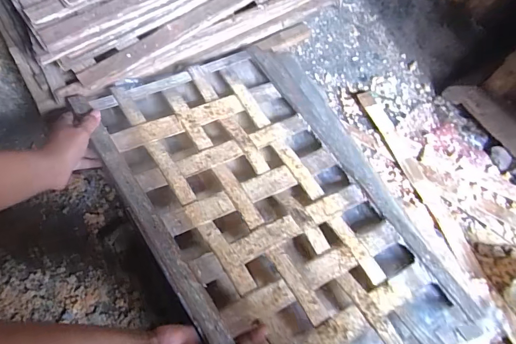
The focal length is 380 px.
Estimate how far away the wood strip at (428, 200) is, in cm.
68.3
